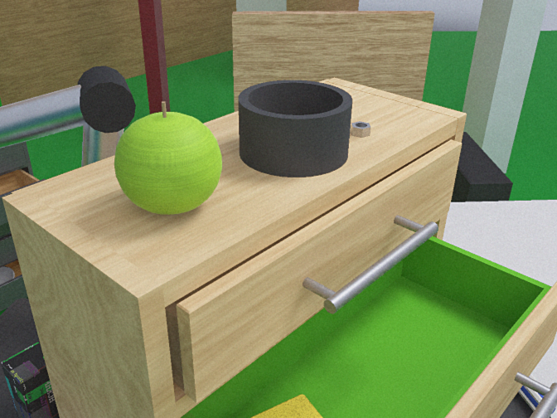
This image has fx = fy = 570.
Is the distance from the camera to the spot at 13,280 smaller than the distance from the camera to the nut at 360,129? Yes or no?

No

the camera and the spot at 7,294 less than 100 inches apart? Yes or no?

Yes

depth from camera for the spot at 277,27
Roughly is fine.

It's about 78 inches away.

